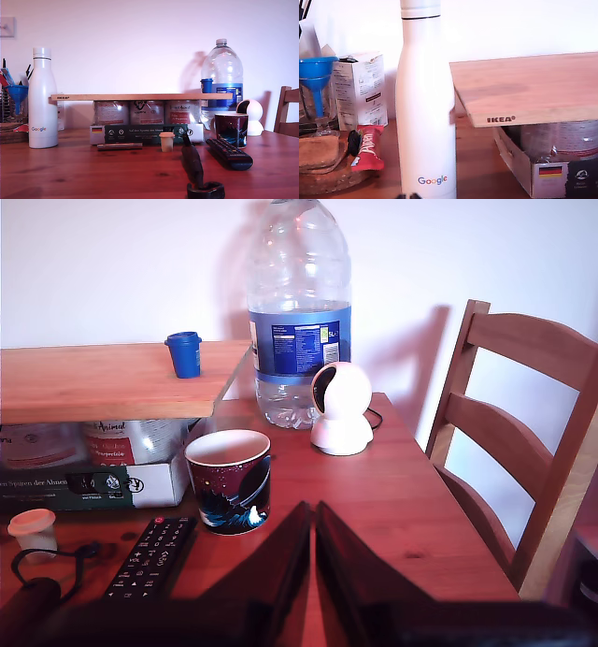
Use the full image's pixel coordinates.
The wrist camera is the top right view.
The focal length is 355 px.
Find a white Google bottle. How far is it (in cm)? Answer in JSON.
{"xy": [427, 100], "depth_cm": 36.6}
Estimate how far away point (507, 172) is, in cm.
54.3
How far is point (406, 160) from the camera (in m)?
0.42
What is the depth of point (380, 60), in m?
0.66
